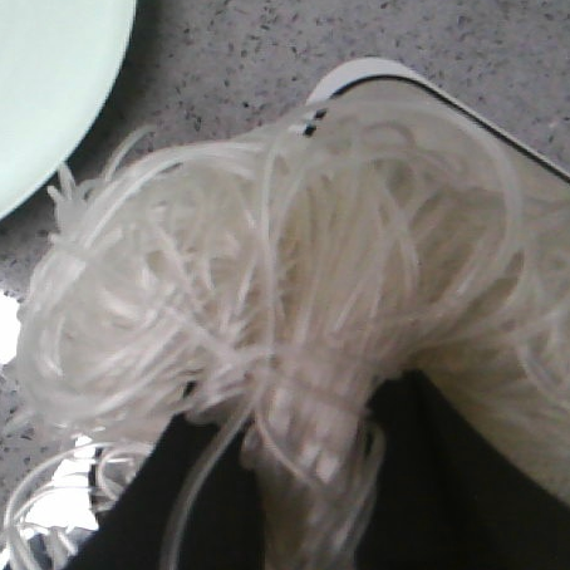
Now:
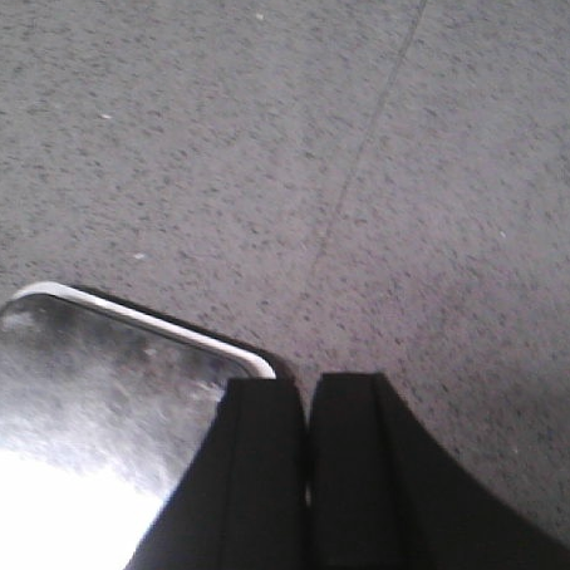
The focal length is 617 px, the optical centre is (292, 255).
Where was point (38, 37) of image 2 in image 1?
out of view
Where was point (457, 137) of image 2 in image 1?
out of view
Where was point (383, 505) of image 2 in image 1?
on the gripper
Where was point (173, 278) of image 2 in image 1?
[561, 94]
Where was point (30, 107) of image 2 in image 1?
out of view
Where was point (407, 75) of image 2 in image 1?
out of view
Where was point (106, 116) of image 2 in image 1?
out of view
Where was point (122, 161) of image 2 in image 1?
out of view
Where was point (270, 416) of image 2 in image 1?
on the gripper
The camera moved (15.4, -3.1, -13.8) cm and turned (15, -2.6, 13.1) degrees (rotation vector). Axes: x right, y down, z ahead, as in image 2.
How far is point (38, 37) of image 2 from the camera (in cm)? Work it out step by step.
Same point in image 1: out of view, so can't triangulate
Depth by eye ≈ 40.0 cm
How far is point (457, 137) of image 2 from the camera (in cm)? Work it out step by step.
Same point in image 1: out of view, so can't triangulate
Depth by eye ≈ 37.2 cm
